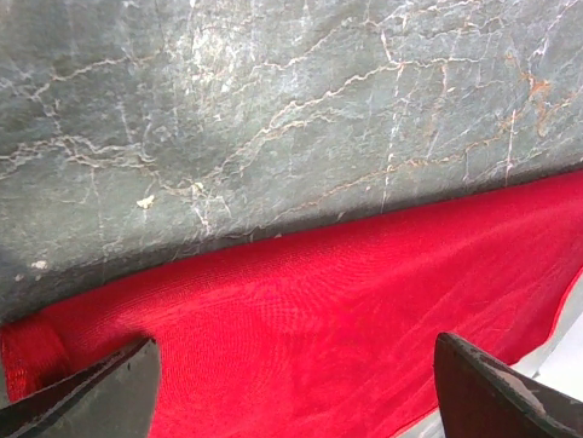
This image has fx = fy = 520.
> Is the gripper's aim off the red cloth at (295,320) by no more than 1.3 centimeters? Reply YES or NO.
NO
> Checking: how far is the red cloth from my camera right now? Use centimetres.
19 centimeters
